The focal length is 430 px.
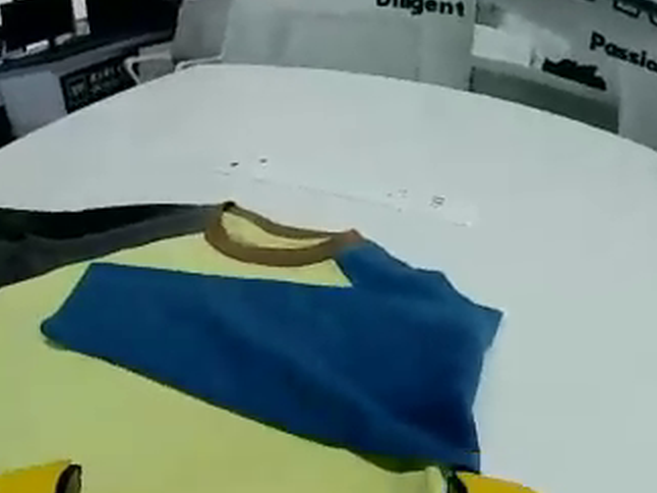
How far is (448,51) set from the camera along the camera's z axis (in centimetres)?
227.8

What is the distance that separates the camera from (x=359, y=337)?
10.02 inches

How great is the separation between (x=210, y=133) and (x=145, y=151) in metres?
0.098

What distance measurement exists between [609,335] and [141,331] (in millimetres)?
345

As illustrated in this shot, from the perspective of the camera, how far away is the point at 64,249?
31.8 centimetres

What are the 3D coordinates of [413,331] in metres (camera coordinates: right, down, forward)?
(0.053, 0.051, 0.256)

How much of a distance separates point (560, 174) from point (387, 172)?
266mm

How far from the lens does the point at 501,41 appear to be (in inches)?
65.94

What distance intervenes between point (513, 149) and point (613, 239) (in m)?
0.237

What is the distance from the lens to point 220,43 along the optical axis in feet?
6.423

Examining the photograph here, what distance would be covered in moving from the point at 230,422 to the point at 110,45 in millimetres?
2368

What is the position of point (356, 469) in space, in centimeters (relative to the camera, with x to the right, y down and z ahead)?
(1.7, 10.8, 18.9)

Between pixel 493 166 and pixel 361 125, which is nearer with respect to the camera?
pixel 493 166

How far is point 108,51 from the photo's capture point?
193.6cm

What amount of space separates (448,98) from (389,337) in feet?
2.269

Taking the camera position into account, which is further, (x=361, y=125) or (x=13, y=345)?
(x=361, y=125)

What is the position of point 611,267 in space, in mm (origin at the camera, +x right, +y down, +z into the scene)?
(281, 14, 355)

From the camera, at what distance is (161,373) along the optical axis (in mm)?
226

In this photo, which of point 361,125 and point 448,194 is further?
point 361,125

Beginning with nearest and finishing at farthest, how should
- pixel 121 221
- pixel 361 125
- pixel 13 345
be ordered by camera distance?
pixel 13 345
pixel 121 221
pixel 361 125

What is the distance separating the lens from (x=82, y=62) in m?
1.808

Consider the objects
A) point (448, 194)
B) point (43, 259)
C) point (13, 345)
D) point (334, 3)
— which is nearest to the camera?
point (13, 345)

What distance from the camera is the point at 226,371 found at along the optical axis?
9.09 inches
